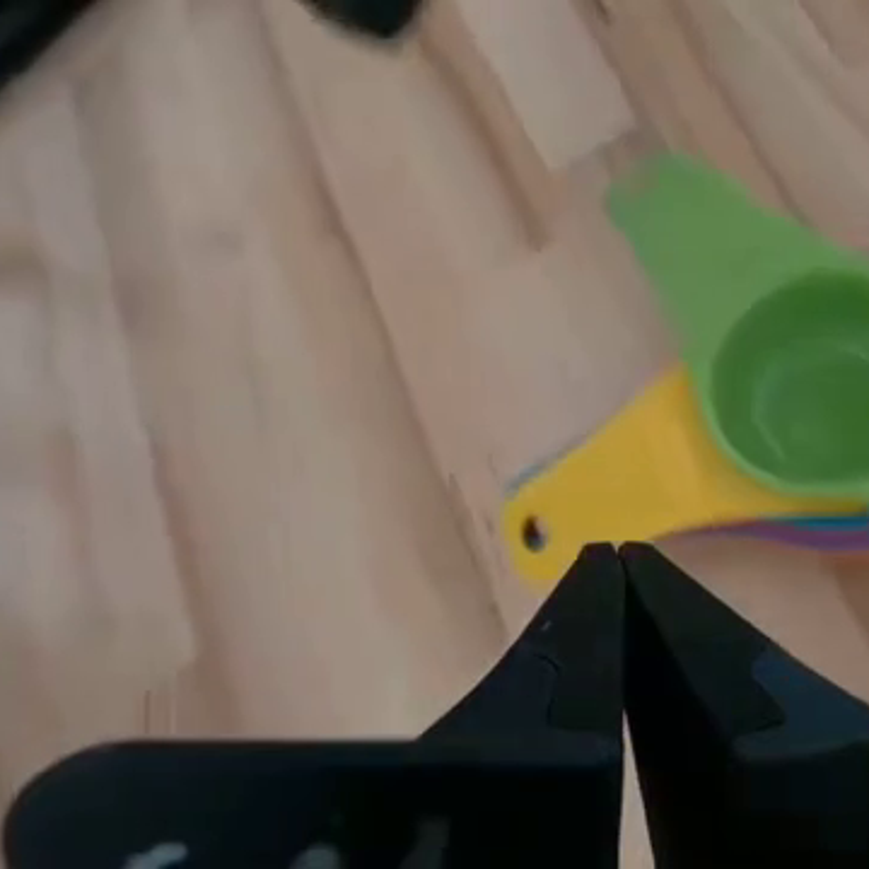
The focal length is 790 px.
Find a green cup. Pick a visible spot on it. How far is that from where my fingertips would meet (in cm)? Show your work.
Where the fingertips would meet: at (623, 571), depth ≈ 10.9 cm
Green cup: at (812, 324), depth ≈ 20.8 cm
Ahead = object depth - fingertip depth = 20.8 - 10.9 = 9.9 cm
Right of the fingertips ≈ 6.0 cm
Down from the fingertips ≈ -4.8 cm
Total distance = √(ahead² + right² + down²) = √(9.9² + 6.0² + (-4.8)²) = 12.5 cm
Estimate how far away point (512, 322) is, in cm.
31.6
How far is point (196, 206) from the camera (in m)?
0.408
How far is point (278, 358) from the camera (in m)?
0.362
